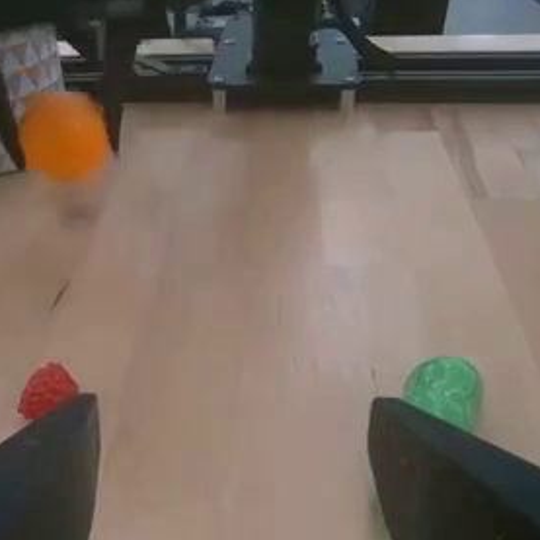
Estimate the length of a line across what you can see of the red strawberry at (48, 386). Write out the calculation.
Physical span ≈ 2.6 cm
Opposite edges: (17, 407), (68, 374)
Span in pixels = √((68 − 17)² + (407 − 374)²) = 61 px
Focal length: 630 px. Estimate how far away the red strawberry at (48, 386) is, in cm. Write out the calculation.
Distance = focal length × physical span / span in pixels = 630 × 2.6 / 61 = 26.9 cm
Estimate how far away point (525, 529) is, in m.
0.067
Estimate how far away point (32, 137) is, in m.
0.364
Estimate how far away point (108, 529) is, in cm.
24.1
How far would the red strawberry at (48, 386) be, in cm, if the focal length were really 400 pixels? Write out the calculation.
Distance = focal length × physical span / span in pixels = 400 × 2.6 / 61 = 17.0 cm
